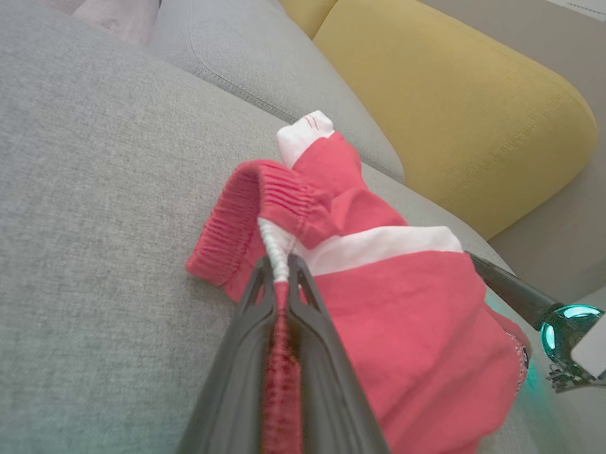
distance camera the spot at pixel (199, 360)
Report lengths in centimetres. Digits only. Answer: 10.7
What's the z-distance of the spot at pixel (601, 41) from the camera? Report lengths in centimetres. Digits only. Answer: 83.0
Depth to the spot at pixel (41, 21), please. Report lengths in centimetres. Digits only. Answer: 19.5
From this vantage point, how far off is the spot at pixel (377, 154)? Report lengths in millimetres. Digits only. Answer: 667
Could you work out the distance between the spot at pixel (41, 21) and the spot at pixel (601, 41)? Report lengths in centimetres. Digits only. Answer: 120.0
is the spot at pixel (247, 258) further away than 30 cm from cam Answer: No.
